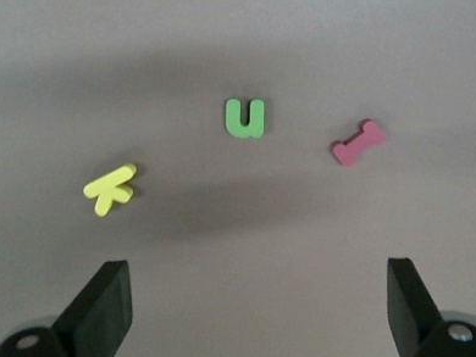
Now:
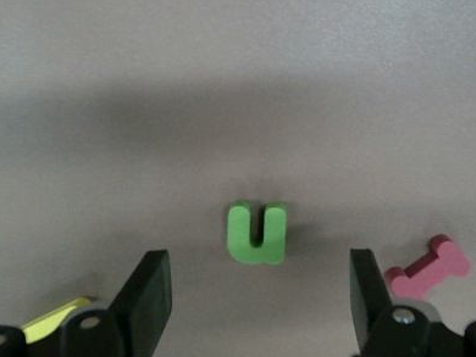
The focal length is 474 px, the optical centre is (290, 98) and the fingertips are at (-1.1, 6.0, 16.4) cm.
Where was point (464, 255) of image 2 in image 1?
[381, 130]
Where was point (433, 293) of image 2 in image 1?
[361, 156]
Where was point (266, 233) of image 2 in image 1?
[251, 116]
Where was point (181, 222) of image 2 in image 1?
[193, 112]
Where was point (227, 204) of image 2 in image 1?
[224, 98]
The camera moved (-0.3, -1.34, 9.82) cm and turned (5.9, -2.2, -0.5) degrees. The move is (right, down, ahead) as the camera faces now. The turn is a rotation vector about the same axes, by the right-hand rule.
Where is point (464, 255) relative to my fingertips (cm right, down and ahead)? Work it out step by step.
In image 1: (381, 130)
Lens distortion: small
With the camera's turn undone = (381, 130) rotated by (-5.9, 2.2, 0.5) degrees = (401, 181)
Disparity in y = 181 − 255 = -74 px
Pixels from centre = 181 − 98 = 83 px
Depth = (focal length × move down − pixels from centre × move ahead) ÷ disparity = (474 × (-1.34) − 83 × 9.82) ÷ (-74) = (-635.16 − 815.06) ÷ (-74) = -1450.22 ÷ (-74) = 19.6 cm
Right of the camera = (x − centre x) × depth ÷ focal length = (464 − 290) × 19.6 ÷ 474 = 7.2 cm
Down from the camera = (y − centre y) × depth ÷ focal length = (255 − 98) × 19.6 ÷ 474 = 6.5 cm
Offset = (right, down, depth) − fingertips = (7.2, 6.5, 19.6) − (-1.1, 6.0, 16.4) = (8.3, 0.5, 3.2) cm
Between the fingers? no
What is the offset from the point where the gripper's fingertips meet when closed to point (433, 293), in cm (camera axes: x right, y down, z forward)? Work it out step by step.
In image 1: (361, 156)
Lens distortion: small
With the camera's turn undone = (361, 156) rotated by (-5.9, 2.2, 0.5) degrees = (380, 208)
Disparity in y = 208 − 293 = -85 px
Pixels from centre = 208 − 98 = 110 px
Depth = (focal length × move down − pixels from centre × move ahead) ÷ disparity = (474 × (-1.34) − 110 × 9.82) ÷ (-85) = (-635.16 − 1080.2) ÷ (-85) = -1715.36 ÷ (-85) = 20.2 cm
Right of the camera = (x − centre x) × depth ÷ focal length = (433 − 290) × 20.2 ÷ 474 = 6.1 cm
Down from the camera = (y − centre y) × depth ÷ focal length = (293 − 98) × 20.2 ÷ 474 = 8.3 cm
Offset = (right, down, depth) − fingertips = (6.1, 8.3, 20.2) − (-1.1, 6.0, 16.4) = (7.2, 2.3, 3.8) cm
Between the fingers? no
